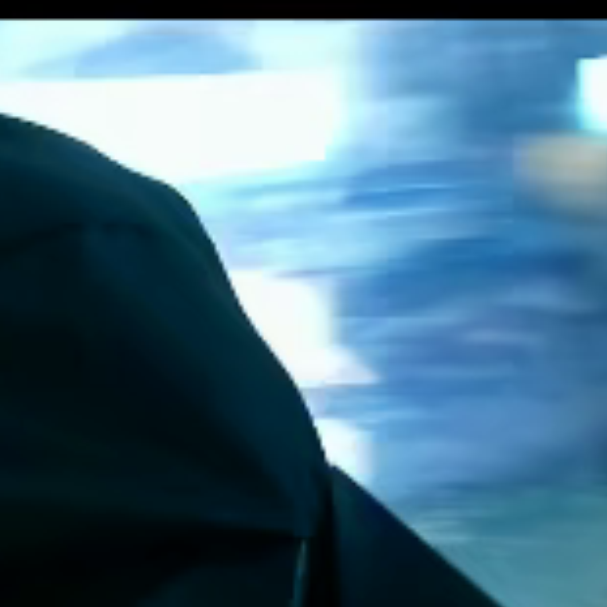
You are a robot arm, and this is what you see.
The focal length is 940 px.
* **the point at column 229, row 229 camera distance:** 37.8 centimetres
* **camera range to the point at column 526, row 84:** 44.8 centimetres
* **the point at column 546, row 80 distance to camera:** 45.2 centimetres
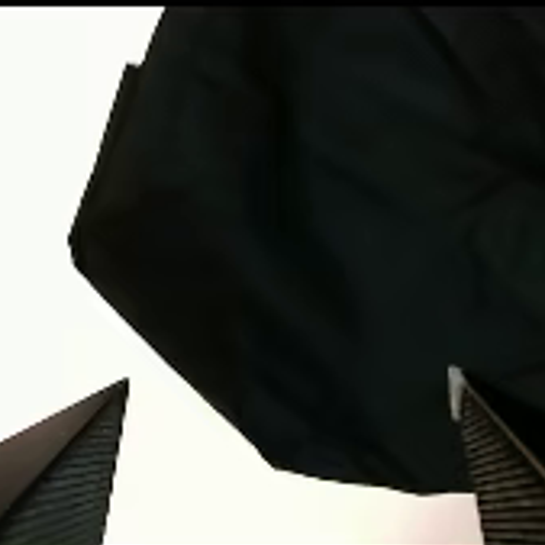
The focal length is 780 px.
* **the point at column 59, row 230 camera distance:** 30.2 centimetres
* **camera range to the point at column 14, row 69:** 29.5 centimetres
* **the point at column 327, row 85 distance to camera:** 29.3 centimetres
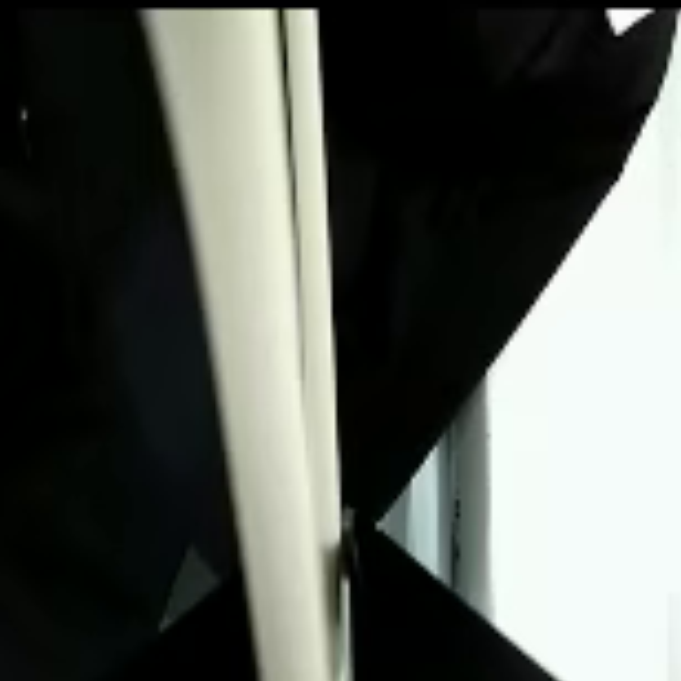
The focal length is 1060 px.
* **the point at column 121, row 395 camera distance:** 24.1 centimetres
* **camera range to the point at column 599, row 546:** 30.4 centimetres
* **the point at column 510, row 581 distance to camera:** 29.3 centimetres
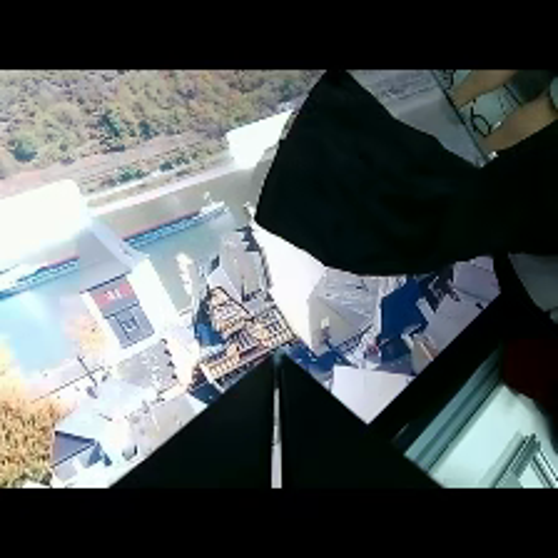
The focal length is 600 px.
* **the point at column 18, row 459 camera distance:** 49.2 centimetres
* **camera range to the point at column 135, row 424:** 55.4 centimetres
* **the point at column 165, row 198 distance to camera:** 65.5 centimetres
